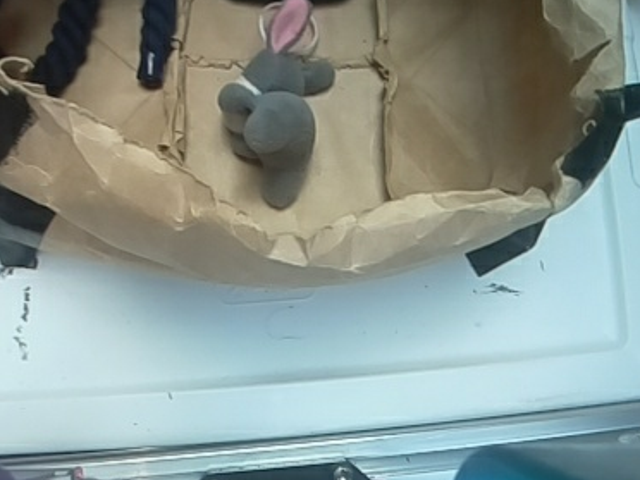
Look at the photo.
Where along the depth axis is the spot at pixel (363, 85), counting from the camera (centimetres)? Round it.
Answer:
About 31 centimetres.
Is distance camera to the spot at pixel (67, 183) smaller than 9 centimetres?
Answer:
No.
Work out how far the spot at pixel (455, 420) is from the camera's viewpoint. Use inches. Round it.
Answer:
About 11 inches.
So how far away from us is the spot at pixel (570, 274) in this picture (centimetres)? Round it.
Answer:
About 31 centimetres.
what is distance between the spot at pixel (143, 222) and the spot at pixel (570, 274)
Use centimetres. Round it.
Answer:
About 23 centimetres.
